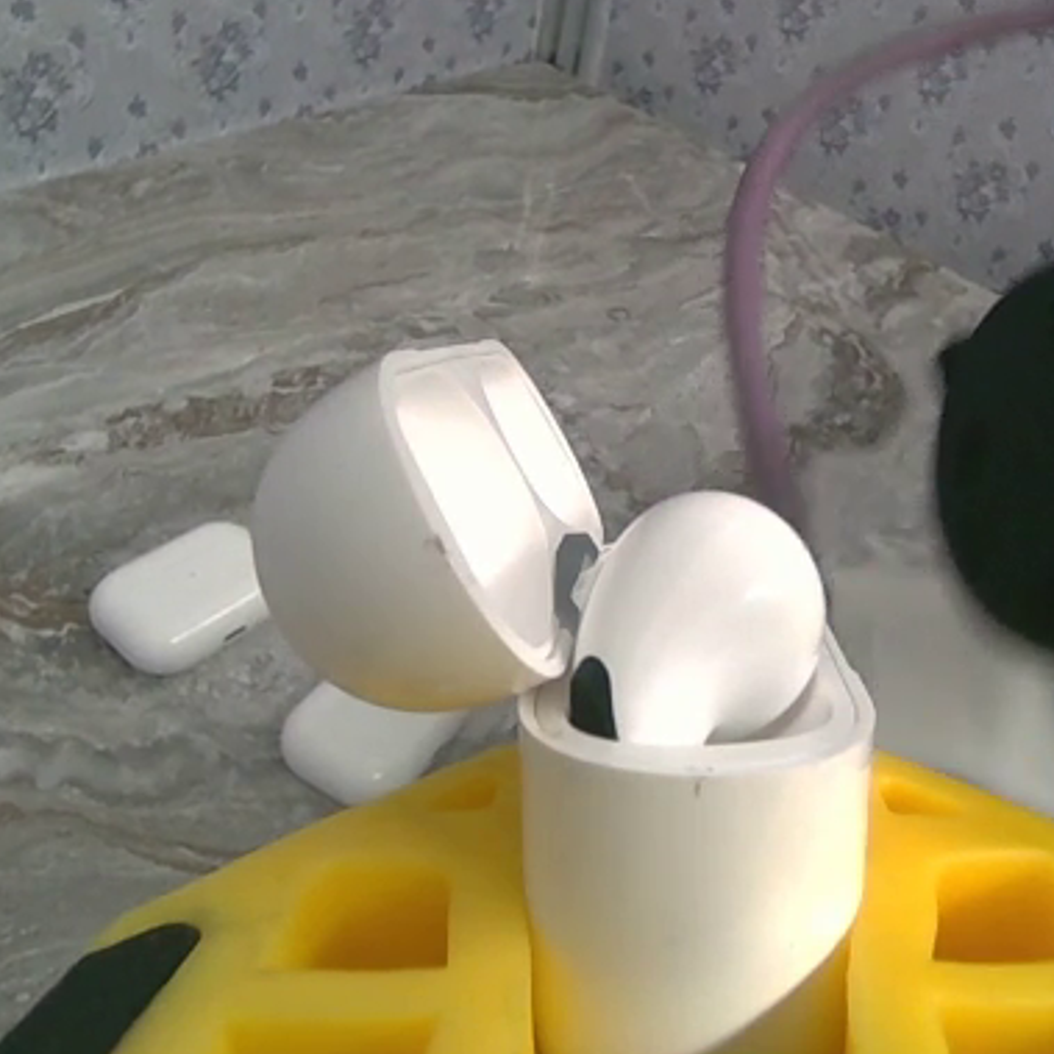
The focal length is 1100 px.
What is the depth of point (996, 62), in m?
0.72
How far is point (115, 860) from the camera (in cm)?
30.8
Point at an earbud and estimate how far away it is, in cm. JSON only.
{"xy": [702, 627], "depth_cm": 6.4}
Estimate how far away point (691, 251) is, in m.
0.66
